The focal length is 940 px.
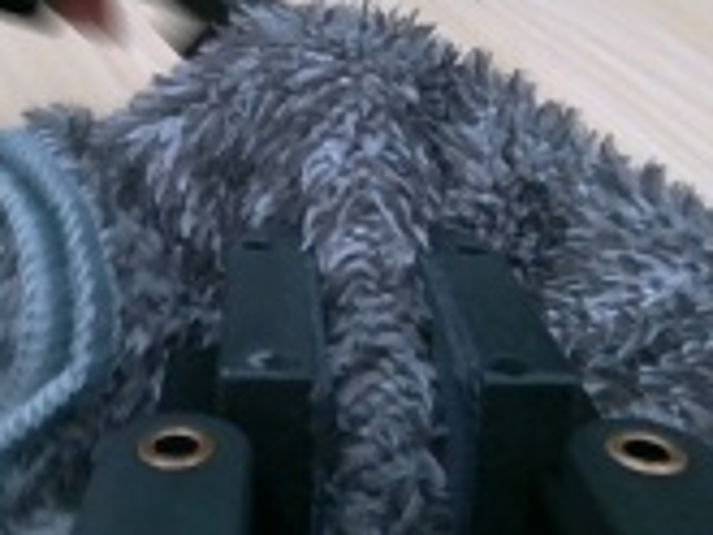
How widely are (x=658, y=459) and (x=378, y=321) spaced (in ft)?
0.09

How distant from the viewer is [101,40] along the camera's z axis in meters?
0.35

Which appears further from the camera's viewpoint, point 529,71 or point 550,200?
point 529,71

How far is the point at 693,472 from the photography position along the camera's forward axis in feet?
0.23

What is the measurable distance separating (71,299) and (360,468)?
0.105 feet

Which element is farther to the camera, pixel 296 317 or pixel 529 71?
pixel 529 71

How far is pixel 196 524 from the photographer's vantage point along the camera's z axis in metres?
0.06

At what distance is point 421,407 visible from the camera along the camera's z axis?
0.09 meters

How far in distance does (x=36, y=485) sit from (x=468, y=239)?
0.05 metres

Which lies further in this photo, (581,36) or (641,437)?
(581,36)

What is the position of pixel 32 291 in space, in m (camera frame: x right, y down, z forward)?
(-0.031, 0.002, 0.089)

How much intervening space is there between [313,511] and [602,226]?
0.04m

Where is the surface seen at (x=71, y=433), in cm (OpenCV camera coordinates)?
(-2.7, 1.6, 8.7)

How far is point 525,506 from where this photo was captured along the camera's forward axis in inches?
2.98

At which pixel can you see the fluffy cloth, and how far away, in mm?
(684,312), 98 mm

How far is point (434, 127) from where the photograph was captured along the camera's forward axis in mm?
95

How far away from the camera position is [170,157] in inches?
3.73

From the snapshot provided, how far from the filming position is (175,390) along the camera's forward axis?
0.263 ft
